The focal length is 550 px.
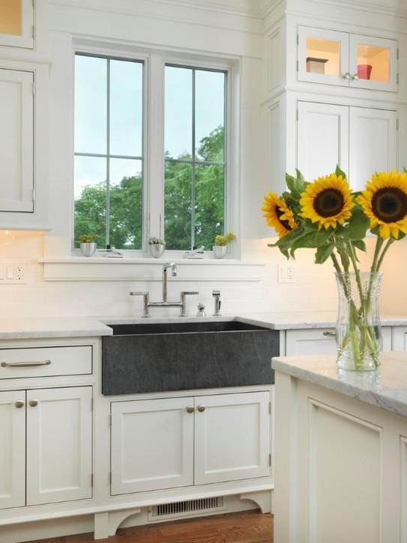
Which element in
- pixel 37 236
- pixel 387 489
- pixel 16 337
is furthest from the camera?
pixel 37 236

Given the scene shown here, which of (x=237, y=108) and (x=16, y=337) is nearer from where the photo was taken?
(x=16, y=337)

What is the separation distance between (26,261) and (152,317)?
0.74 meters

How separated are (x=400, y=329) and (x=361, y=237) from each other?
1866 mm

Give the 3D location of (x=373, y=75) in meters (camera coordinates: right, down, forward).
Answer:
(1.04, -1.19, 3.34)

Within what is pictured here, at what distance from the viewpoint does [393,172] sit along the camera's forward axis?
1144 millimetres

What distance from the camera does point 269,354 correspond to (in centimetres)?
267

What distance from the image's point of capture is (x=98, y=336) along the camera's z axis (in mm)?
2424

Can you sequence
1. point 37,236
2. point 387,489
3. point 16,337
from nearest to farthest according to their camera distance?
point 387,489
point 16,337
point 37,236

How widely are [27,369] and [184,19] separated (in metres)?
2.23

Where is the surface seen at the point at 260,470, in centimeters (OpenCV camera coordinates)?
(28, 97, 267)

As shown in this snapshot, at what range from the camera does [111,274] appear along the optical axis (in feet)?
10.1

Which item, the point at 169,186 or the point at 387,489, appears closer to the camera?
the point at 387,489

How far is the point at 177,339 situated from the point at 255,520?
37.8 inches

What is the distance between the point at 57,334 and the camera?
92.5 inches

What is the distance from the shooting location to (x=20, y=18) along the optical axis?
2.66 meters

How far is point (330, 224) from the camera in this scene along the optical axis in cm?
118

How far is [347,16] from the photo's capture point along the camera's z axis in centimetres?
325

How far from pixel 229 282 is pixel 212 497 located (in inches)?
49.2

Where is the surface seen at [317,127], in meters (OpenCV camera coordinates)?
(0.66, -0.84, 3.20)

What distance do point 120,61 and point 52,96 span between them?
52 centimetres

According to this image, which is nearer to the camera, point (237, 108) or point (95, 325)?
point (95, 325)

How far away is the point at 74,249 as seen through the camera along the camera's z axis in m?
3.15
